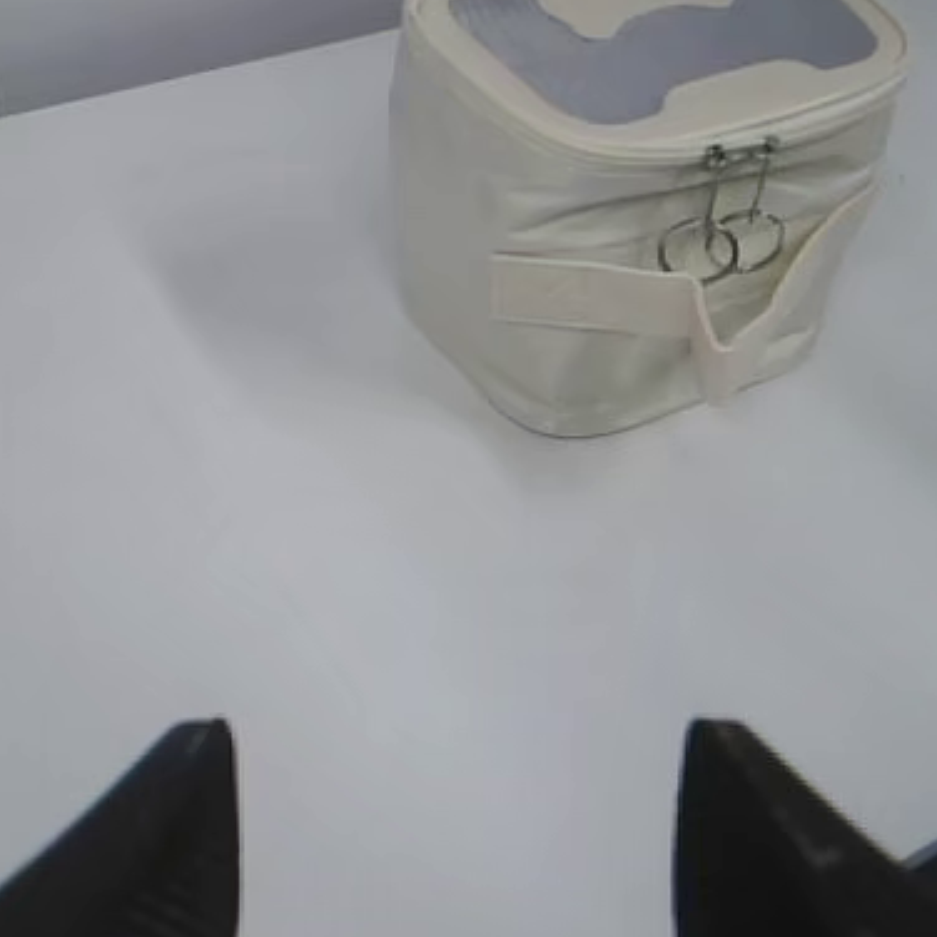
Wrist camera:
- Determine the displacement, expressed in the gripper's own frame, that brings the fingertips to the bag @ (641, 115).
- right: 67 millimetres, up: 39 millimetres and forward: 334 millimetres
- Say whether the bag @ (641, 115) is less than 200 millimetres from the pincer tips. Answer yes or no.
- no
